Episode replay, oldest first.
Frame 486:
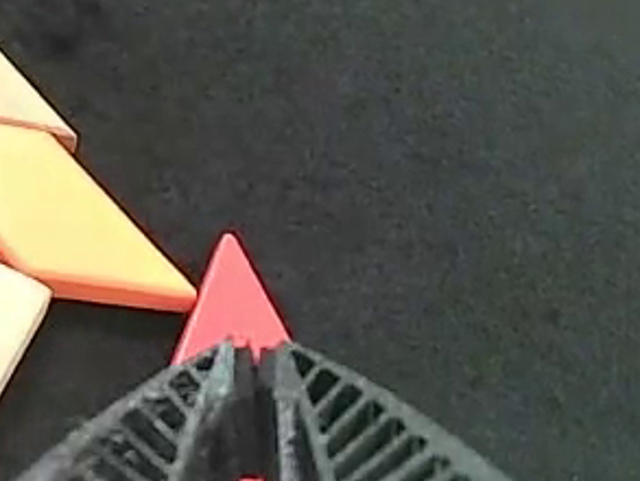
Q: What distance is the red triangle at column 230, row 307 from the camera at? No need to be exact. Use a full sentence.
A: From the viewpoint of this photo, the red triangle at column 230, row 307 is 206mm away.
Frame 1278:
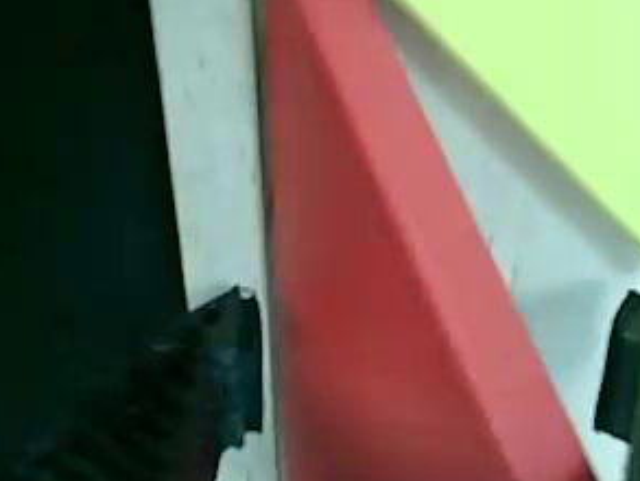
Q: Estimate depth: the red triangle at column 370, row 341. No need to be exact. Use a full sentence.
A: The distance between the lens and the red triangle at column 370, row 341 is 118mm.
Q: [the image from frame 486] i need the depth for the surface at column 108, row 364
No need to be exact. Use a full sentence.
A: Along the camera's viewing axis, the surface at column 108, row 364 is 195mm out.
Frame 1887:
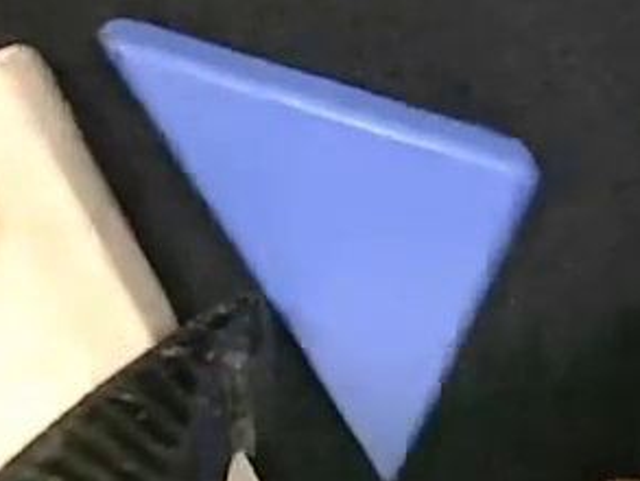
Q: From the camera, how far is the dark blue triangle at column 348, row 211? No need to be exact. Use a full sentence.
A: The distance from the camera to the dark blue triangle at column 348, row 211 comes out to 117mm.
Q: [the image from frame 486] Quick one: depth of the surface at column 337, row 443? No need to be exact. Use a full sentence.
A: The distance from the camera to the surface at column 337, row 443 is 110mm.
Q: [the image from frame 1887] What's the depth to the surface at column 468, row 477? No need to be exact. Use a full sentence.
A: The depth of the surface at column 468, row 477 is 145mm.
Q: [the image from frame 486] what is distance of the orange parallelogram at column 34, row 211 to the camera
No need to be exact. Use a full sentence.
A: The z-distance from the camera to the orange parallelogram at column 34, row 211 is 203mm.
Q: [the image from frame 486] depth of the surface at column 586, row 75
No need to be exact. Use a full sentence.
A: The distance between the lens and the surface at column 586, row 75 is 283mm.
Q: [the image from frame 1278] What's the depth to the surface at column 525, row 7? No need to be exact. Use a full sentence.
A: From the lens, the surface at column 525, row 7 is about 107mm away.
